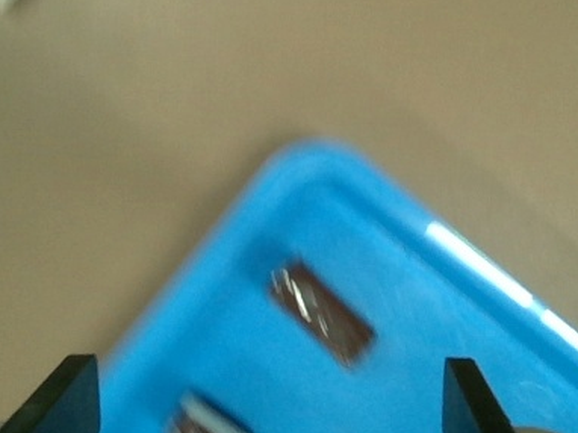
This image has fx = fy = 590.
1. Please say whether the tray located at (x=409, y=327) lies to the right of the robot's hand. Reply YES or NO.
YES
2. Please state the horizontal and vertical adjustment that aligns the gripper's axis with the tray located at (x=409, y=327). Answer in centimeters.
right by 6.9 centimeters, down by 4.6 centimeters
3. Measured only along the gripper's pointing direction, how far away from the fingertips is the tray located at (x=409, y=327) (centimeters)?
~17.2 centimeters
